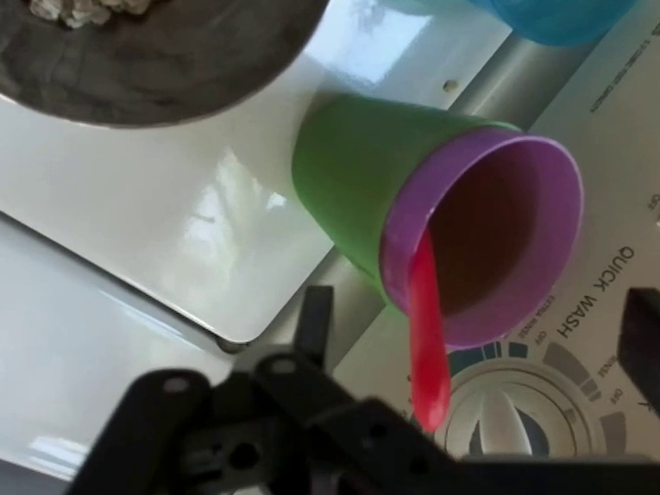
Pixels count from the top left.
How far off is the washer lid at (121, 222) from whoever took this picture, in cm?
The distance from the camera to the washer lid at (121, 222) is 24.8cm.
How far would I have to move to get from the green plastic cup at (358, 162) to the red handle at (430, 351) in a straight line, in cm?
The 3D distance between the green plastic cup at (358, 162) and the red handle at (430, 351) comes to 9.2cm.
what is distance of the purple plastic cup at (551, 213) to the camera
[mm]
The purple plastic cup at (551, 213) is at a depth of 233mm.
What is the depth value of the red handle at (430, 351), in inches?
The camera is separated from the red handle at (430, 351) by 5.9in.
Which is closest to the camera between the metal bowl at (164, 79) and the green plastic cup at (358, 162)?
Of the metal bowl at (164, 79) and the green plastic cup at (358, 162), the camera is closer to the metal bowl.
